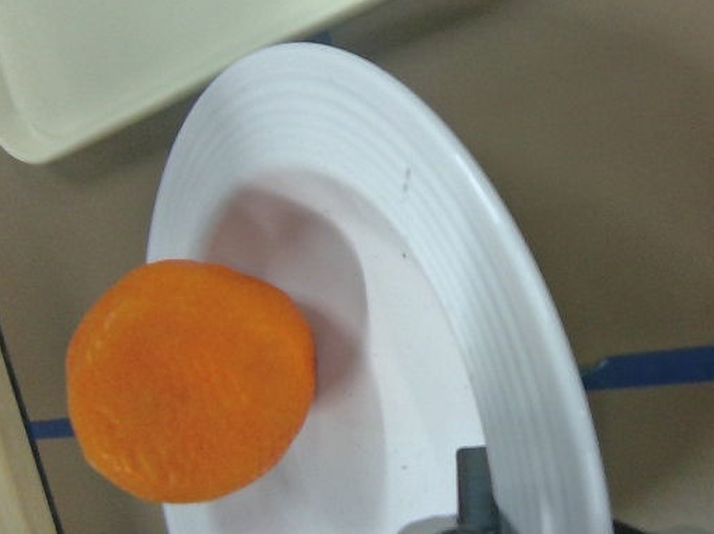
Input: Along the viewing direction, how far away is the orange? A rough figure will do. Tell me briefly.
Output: About 17 cm from the camera.
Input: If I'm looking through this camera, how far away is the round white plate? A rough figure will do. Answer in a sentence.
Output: I'd say 16 cm.
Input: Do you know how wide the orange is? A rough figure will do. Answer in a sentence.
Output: That'd be about 6 cm.
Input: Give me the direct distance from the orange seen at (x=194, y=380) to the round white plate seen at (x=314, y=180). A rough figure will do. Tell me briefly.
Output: 6 cm or so.
